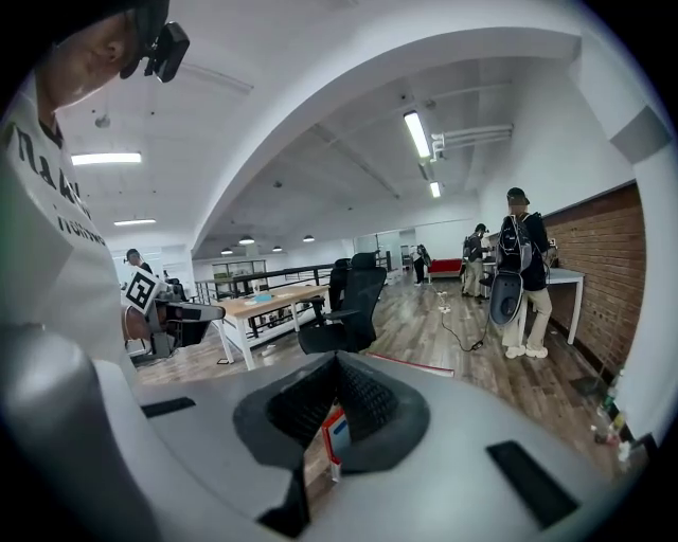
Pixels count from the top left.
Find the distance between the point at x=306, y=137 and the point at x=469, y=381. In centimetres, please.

395.4 centimetres

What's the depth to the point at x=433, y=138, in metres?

1.788 metres

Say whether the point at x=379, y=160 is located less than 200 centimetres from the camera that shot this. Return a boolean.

false

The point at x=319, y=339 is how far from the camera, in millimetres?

1212 millimetres

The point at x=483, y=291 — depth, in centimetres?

263.9 centimetres

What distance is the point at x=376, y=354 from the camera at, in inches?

65.4 inches

